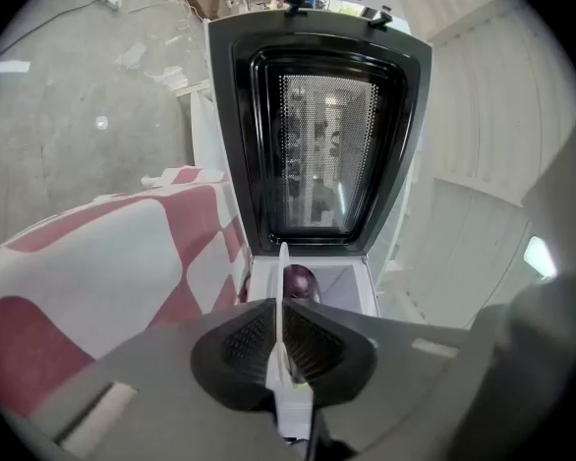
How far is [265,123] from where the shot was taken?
0.451 ft

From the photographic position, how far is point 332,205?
0.216m

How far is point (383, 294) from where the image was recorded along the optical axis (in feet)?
7.469

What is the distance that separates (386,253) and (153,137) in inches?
83.25

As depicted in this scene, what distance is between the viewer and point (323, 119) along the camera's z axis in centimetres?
13.7

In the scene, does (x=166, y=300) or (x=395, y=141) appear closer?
(x=166, y=300)

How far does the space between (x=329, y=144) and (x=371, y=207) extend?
0.369 ft

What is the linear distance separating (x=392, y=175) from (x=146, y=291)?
0.272m

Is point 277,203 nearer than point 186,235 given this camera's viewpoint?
No

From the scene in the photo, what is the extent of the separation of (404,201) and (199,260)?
1.438 meters

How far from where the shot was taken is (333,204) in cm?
21.5

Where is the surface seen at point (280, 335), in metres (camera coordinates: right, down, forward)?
(-0.005, 0.081, 0.101)

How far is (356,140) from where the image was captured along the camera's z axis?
14.9 cm

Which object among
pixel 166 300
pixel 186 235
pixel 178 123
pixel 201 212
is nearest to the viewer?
pixel 166 300

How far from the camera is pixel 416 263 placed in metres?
1.920

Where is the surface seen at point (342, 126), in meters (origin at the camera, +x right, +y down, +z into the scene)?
(0.062, -0.115, 0.140)

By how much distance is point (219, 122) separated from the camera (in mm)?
124

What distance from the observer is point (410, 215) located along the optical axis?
1707 mm

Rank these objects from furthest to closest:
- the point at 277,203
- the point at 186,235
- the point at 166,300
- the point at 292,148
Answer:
1. the point at 277,203
2. the point at 292,148
3. the point at 186,235
4. the point at 166,300

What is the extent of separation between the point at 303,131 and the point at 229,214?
151mm

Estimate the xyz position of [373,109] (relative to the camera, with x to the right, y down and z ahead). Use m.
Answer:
(0.095, -0.131, 0.123)

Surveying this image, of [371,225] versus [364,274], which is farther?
[364,274]

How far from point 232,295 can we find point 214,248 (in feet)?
0.342
